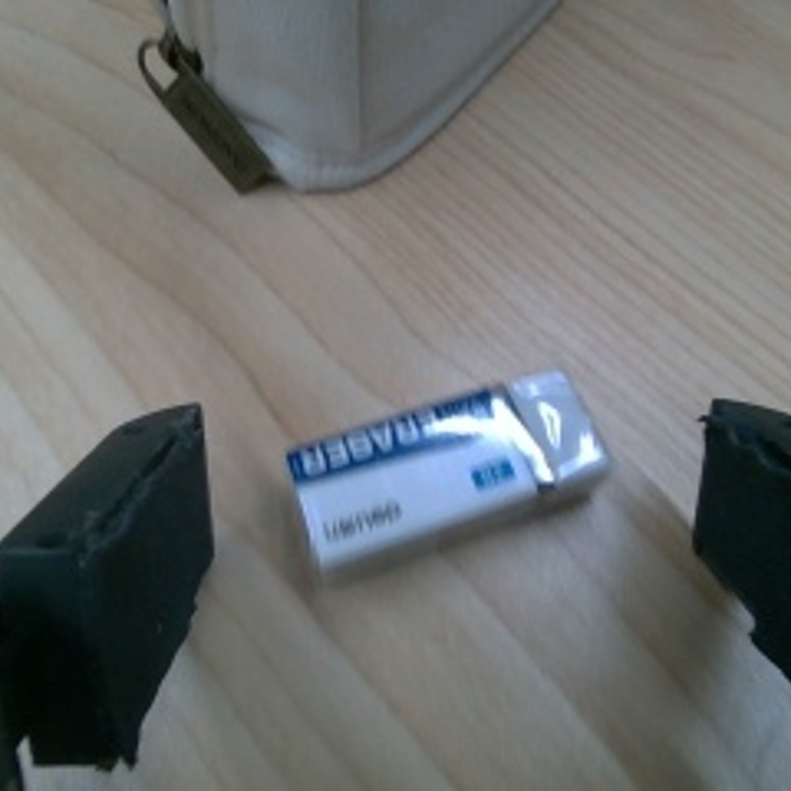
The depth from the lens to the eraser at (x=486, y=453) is 10 centimetres.
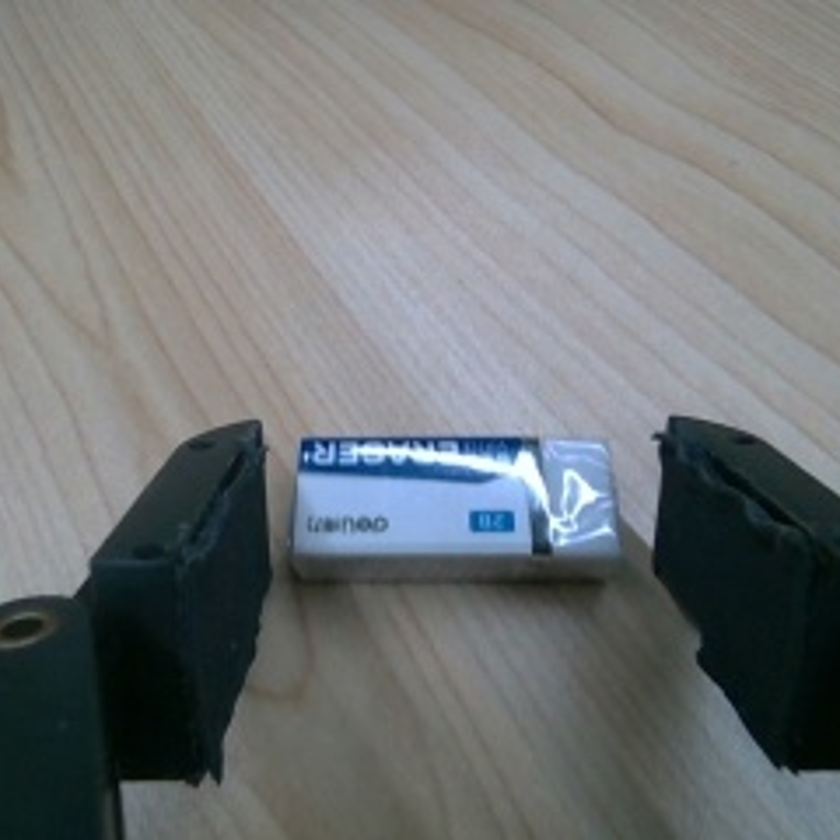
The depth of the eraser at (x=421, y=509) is 10 centimetres.
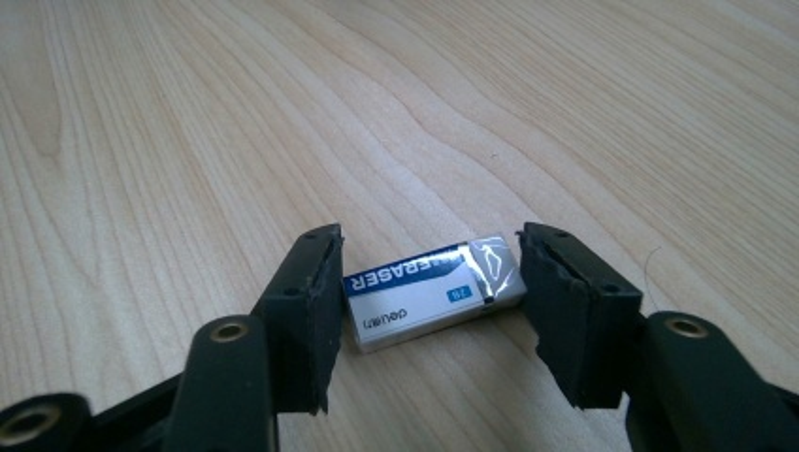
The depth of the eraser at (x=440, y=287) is 9 centimetres.
